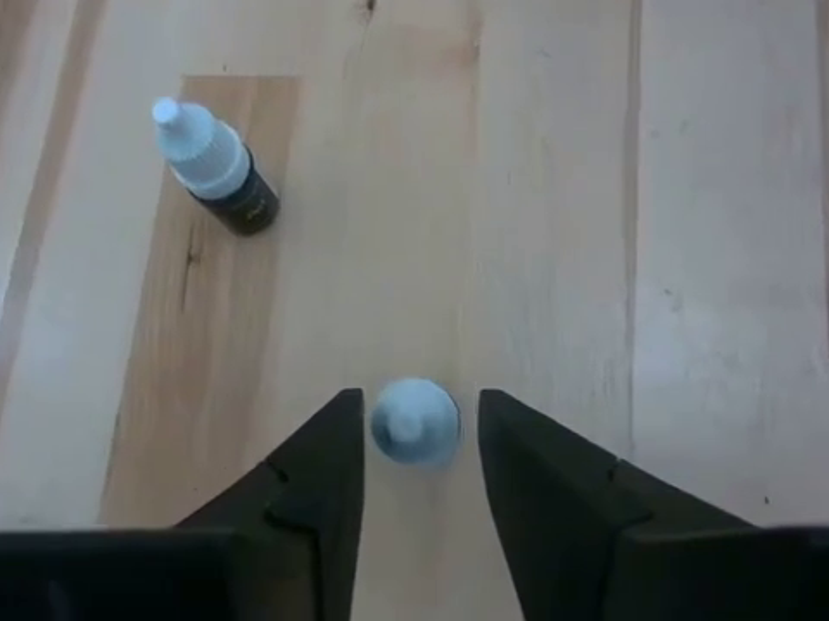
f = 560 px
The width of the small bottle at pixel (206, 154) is 17 mm.
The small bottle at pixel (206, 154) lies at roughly 122 mm from the camera.
